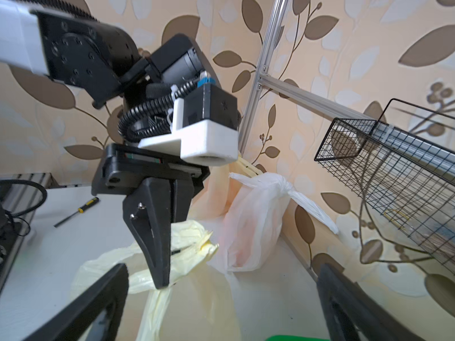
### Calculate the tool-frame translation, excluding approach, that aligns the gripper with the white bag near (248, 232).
Right: 71 millimeters and down: 272 millimeters.

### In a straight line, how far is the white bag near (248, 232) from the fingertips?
416 millimeters.

